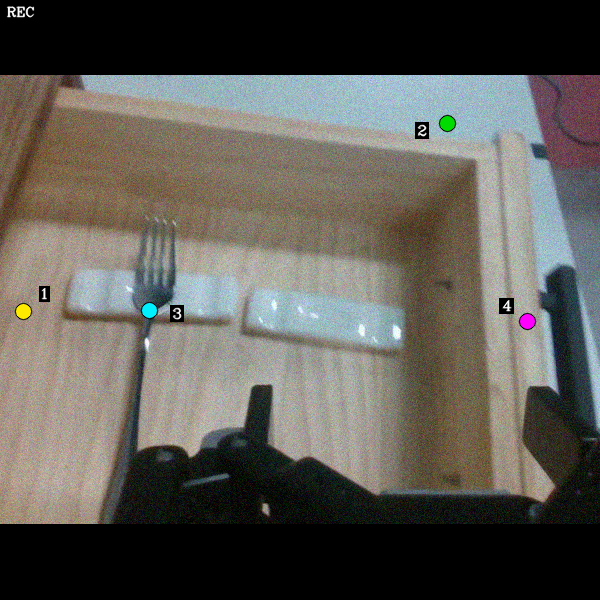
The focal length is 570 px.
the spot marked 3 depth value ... 378 millimetres.
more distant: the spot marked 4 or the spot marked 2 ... The spot marked 2.
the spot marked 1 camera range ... 381 millimetres.
